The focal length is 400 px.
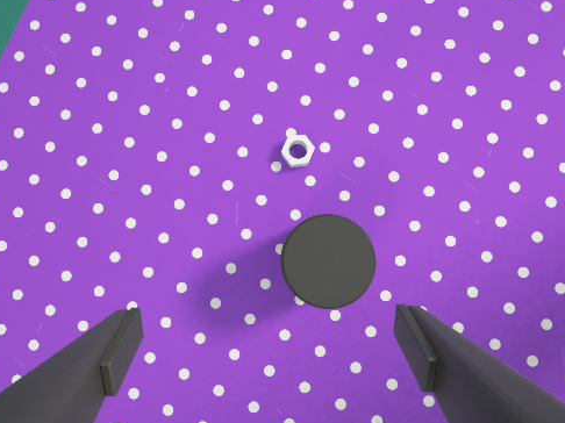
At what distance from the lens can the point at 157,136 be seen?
27.5 cm

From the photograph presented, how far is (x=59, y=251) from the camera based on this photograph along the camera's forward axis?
26.8cm

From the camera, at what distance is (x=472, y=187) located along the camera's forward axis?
27.2cm

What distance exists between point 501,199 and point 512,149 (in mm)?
35

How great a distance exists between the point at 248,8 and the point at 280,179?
12.6cm

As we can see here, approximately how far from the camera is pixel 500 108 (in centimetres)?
27.6

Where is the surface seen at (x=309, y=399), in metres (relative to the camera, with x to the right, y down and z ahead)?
(0.018, 0.123, 0.262)

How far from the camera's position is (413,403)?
0.262 meters

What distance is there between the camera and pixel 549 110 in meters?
0.276

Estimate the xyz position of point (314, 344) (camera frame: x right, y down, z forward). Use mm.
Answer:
(21, 88, 264)

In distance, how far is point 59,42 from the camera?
28.0 cm

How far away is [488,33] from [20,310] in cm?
37.6

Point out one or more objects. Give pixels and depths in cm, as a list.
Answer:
- cylinder (328,262): 20.0 cm
- nut (298,141): 26.7 cm

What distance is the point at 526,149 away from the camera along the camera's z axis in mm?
274

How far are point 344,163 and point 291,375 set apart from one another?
0.481 ft
